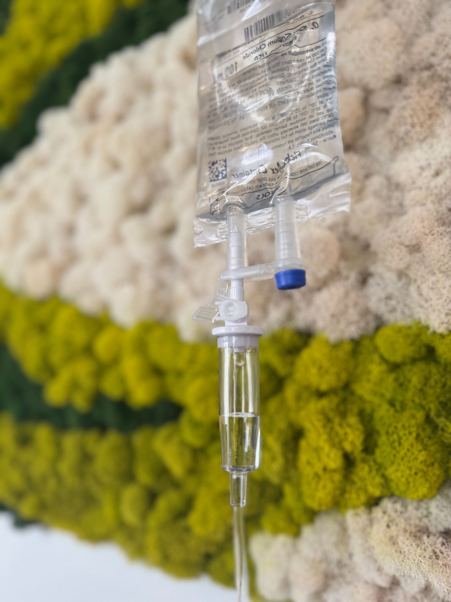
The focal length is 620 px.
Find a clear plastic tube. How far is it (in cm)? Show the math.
Position in the image: (239, 412)
Opposite edges: (239, 337), (239, 505)
Apparent size = 505 - 337 = 168 px
Physical size ≈ 7.5 cm
Distance from the camera = focal length * physical size / apparent size = 620 * 7.5 / 168 = 27.7 cm
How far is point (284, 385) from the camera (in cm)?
32.1
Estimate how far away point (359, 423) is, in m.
0.289
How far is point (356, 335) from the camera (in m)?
0.299
